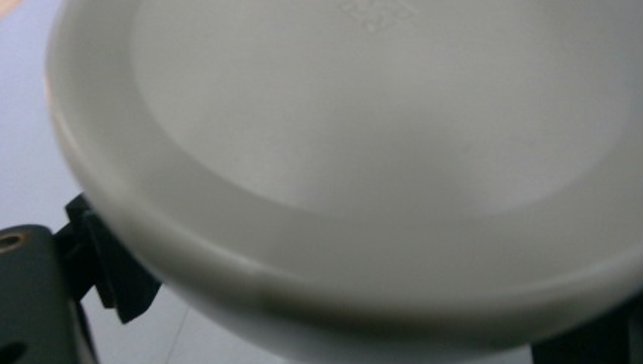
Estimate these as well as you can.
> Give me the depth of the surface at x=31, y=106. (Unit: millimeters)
approximately 281 millimeters
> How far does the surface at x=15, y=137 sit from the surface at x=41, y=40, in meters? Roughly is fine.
approximately 0.14 meters
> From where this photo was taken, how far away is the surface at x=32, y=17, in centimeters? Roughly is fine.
approximately 36 centimeters
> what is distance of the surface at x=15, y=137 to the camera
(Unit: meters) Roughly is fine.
approximately 0.26 meters
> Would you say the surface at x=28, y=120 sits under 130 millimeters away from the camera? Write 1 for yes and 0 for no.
0
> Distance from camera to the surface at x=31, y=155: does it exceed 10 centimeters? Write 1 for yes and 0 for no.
1
